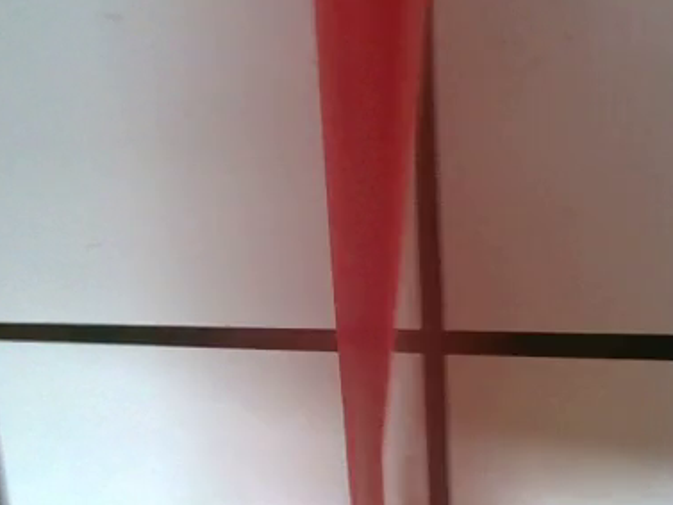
In the actual world, the folded red paper seen at (372, 132) is how far from the point at (138, 286)? Answer in a sentence. In the real scene, the folded red paper seen at (372, 132) and the point at (138, 286) are separated by 5.3cm, point to point.
Which one's further back, the point at (13, 455) or the folded red paper seen at (372, 132)? Answer in a sentence. In terms of distance to the camera, between the point at (13, 455) and the folded red paper seen at (372, 132) the larger belongs to the point at (13, 455).
Depth-wise, the point at (311, 488) or the point at (20, 452): which comes first? Answer in a sentence. Comparing how far the point at (311, 488) and the point at (20, 452) are from the camera, the nearer is the point at (311, 488).
What's the depth to the point at (481, 99)? Answer in a sentence. The camera sees the point at (481, 99) at a depth of 10.7cm.
Tell me the distance from the viewpoint to the point at (74, 281). Answer in a sentence. The distance from the camera to the point at (74, 281) comes out to 13.8cm.
Camera-to-point at (138, 286) range? Answer in a sentence. In camera coordinates, the point at (138, 286) has a depth of 13.3cm.
Say the depth of the point at (491, 311). Answer in a sentence. The distance from the camera to the point at (491, 311) is 11.0cm.
How far are the point at (13, 455) and the point at (311, 488) from each other? Answer in a sentence. A string stretched from the point at (13, 455) to the point at (311, 488) would measure 6.9cm.
